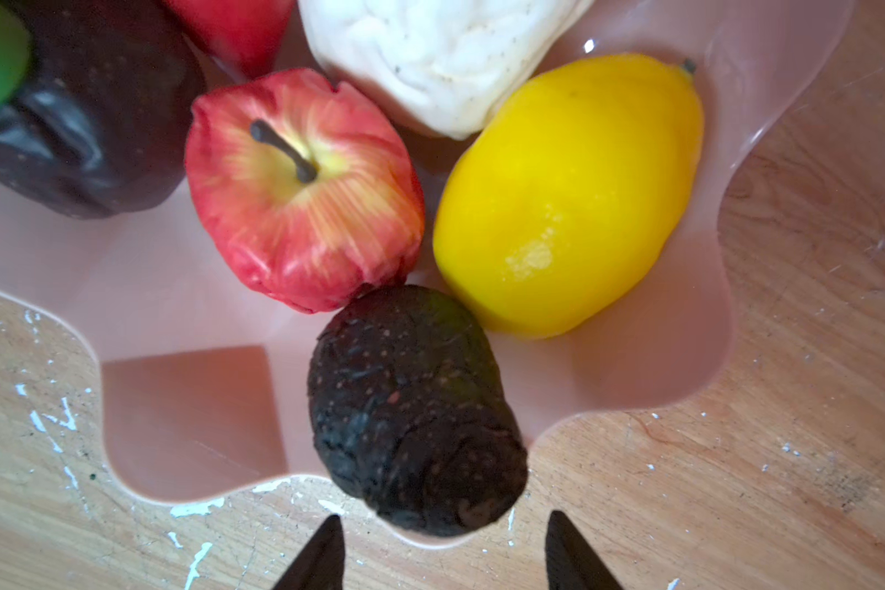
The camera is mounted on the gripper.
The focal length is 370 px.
**Wrist camera view: which way, up or down, to aim the gripper at the avocado at 417,412?**
up

**How far in front of the end effector tip, along its axis, is the large lemon at 565,195, in millimetres?**
32

**Alignment to the apple at 302,189, two components please: lateral and vertical. Answer in millimetres. Positive means right and down.**
(-36, -72)

**Horizontal and vertical move so the jaws point at the bowl at 187,412, in millimetres? Positive means right and down.**
(-87, -3)

**Which horizontal and vertical shift centers the end effector on the large lemon at 565,195, in millimetres? Positive means right and down.**
(31, -72)

**How far past the fingertips, in the pointing direction, is the bowl at 187,412, in millimetres?**
40

